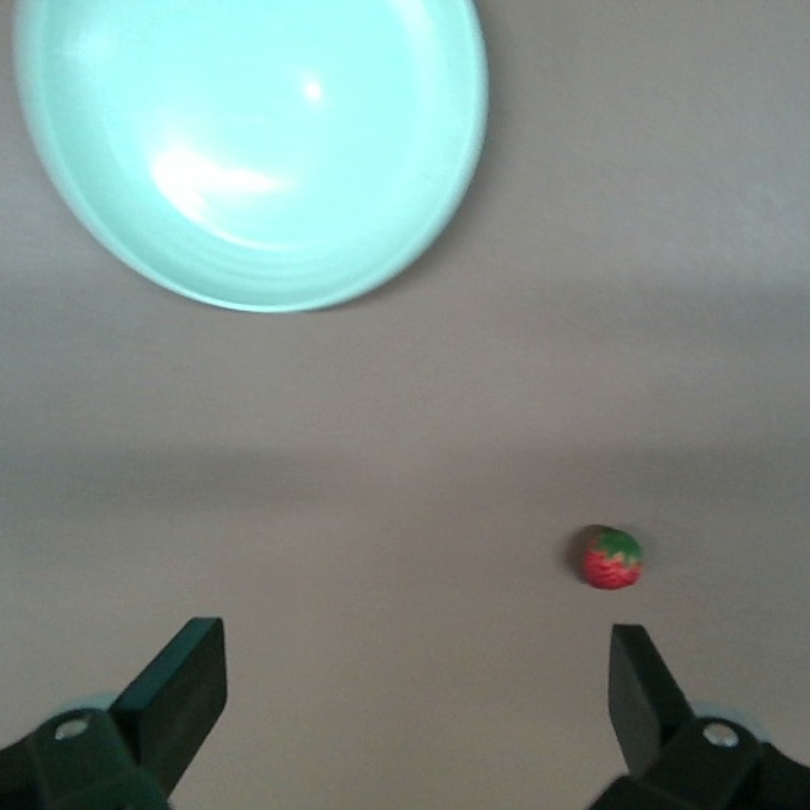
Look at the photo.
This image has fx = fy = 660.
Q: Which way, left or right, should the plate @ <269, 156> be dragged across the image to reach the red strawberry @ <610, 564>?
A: right
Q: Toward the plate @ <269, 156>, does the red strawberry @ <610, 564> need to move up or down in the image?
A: up
